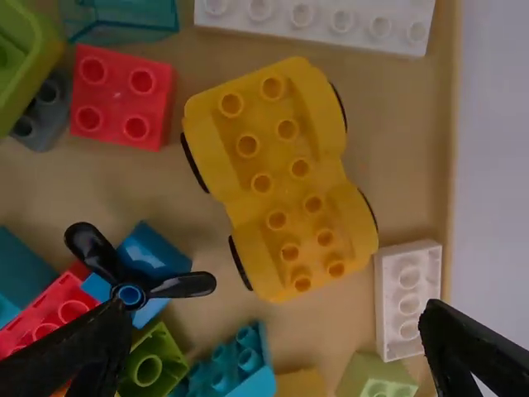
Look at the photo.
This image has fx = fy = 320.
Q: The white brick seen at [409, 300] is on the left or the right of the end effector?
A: For the white brick seen at [409, 300], it's right.
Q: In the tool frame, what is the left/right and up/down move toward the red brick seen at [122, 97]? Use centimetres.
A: It's 5.4cm to the left and 5.6cm up.
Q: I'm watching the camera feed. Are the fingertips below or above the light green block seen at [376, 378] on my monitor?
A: In the picture, the fingertips are above the light green block seen at [376, 378].
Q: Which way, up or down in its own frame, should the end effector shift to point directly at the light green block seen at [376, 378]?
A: Go down.
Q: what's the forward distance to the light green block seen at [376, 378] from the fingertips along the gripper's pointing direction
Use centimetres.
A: Around 4.3cm forward.
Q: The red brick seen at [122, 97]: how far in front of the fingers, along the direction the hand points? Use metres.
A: The red brick seen at [122, 97]: 0.050m.
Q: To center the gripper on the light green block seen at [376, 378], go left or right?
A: The light green block seen at [376, 378]? right.
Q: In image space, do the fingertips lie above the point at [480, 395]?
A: Yes.
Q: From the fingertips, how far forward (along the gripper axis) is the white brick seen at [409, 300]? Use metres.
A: About 0.059m.
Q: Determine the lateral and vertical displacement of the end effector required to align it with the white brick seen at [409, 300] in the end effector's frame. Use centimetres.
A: It's 7.2cm to the right and 4.9cm down.
